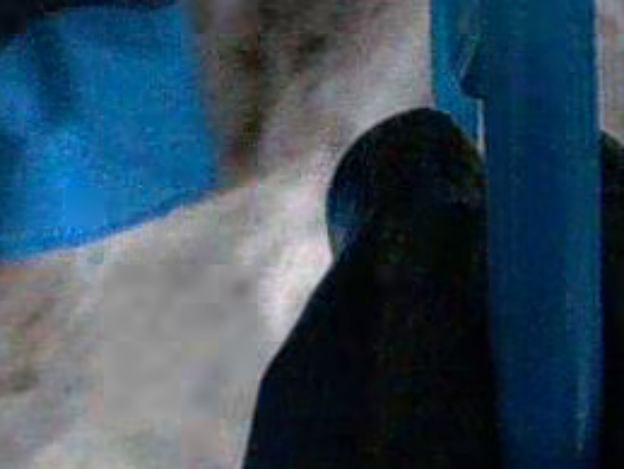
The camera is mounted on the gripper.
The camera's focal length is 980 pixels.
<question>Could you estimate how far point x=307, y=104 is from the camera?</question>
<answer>Approximately 89.7 centimetres.</answer>
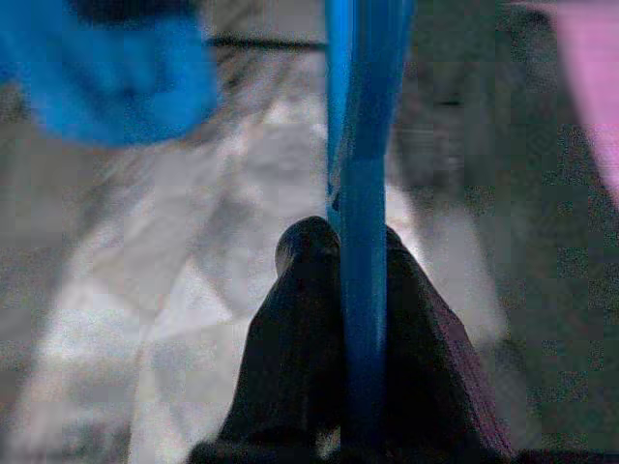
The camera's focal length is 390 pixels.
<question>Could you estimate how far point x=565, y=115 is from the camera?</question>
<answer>Approximately 44.7 centimetres.</answer>
